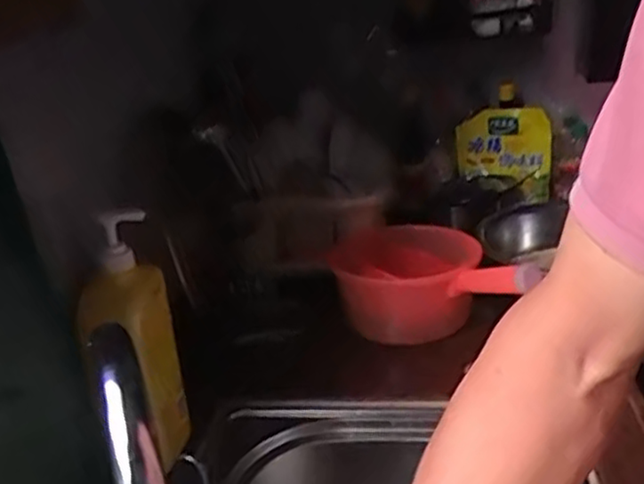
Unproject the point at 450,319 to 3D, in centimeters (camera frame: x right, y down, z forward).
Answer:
(17.2, 10.4, 92.6)

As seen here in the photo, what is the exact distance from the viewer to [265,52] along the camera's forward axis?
1295mm

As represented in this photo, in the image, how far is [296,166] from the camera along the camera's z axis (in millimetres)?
1140

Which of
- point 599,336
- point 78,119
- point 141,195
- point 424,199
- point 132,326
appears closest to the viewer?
point 599,336

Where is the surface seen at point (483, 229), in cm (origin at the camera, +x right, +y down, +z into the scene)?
(24.8, -1.8, 106.3)

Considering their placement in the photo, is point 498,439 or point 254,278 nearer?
point 498,439

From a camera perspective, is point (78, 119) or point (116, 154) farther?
point (116, 154)

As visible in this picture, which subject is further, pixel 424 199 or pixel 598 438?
pixel 424 199

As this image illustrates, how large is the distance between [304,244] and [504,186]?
407 millimetres

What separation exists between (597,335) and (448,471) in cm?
11.4

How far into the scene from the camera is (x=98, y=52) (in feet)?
2.389

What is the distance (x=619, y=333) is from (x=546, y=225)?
742 millimetres

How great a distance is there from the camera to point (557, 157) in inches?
51.10

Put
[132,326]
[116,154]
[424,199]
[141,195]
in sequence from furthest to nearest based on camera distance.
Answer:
[424,199], [141,195], [116,154], [132,326]

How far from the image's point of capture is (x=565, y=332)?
0.385 meters

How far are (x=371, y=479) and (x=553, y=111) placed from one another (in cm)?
85.3

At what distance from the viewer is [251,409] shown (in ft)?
2.757

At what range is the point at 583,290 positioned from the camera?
0.376 metres

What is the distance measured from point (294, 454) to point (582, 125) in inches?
36.53

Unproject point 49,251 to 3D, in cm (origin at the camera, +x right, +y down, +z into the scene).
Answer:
(-38.3, 1.3, 97.2)

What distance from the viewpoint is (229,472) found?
74.9 centimetres

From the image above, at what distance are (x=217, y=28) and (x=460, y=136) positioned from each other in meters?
0.504

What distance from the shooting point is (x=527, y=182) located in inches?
49.24
